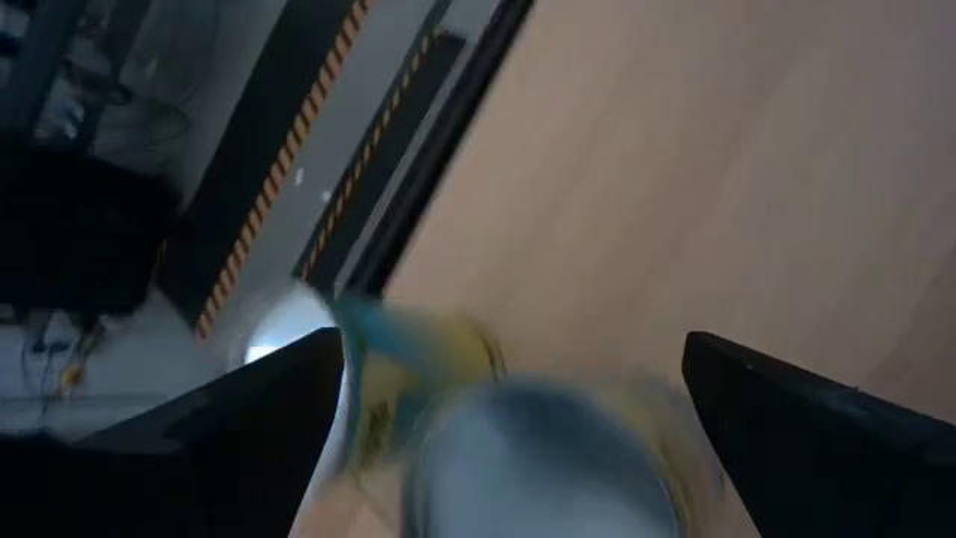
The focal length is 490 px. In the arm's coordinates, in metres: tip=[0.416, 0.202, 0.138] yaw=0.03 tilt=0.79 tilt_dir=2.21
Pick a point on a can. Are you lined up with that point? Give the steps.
Can: at (523, 450)
Spot straight below the gripper: (632, 380)
Error right in the image ≈ -0.004 m
Error up in the image ≈ -0.020 m
Image right, in the arm's axes = (cos(yaw), sin(yaw)) = (cos(0.03), sin(0.03)) = (1.000, 0.030)
Image up, in the arm's axes = (-sin(yaw), cos(yaw)) = (-0.030, 1.000)
Move = error right × image right + error up × image up = -0.004 × (1.000, 0.030) + (-0.020) × (-0.030, 1.000) = (-0.003, -0.020) m
Target = tip + move = (0.416, 0.202) + (-0.003, -0.020) = (0.413, 0.182) m
Distance to move = √((-0.003)² + (-0.020)²) = 0.02022 m
Lined up (within 0.02 m)? 0.02022 ≥ 0.02, so no
